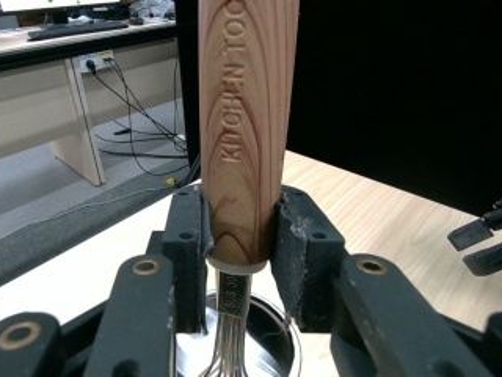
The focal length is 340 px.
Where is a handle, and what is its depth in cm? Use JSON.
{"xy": [248, 27], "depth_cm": 7.8}
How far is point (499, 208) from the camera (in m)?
0.385
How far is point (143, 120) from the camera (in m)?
2.430
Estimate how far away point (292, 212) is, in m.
0.090
